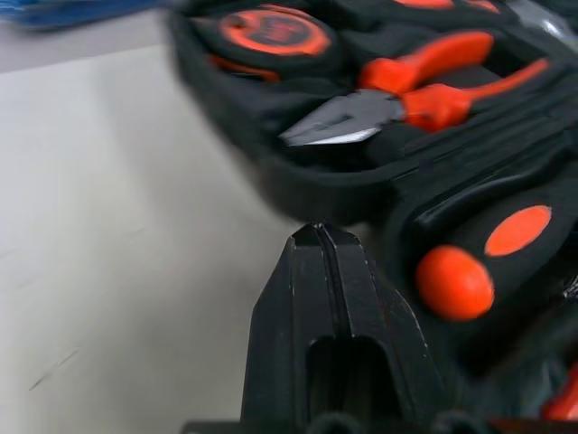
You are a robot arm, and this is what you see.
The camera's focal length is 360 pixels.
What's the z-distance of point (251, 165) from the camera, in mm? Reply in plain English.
Point (251, 165) lies at roughly 126 mm from the camera.
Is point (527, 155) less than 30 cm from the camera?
Yes.
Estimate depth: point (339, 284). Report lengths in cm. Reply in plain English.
Point (339, 284) has a depth from the camera of 6.6 cm.
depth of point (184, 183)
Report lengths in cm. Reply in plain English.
In this image, the depth of point (184, 183) is roughly 13.6 cm.
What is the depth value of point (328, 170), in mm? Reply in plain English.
From where the picture was taken, point (328, 170) is about 127 mm away.
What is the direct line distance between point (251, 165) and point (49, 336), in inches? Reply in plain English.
Measured in 3D, the distance from point (251, 165) to point (49, 336) is 3.1 in.
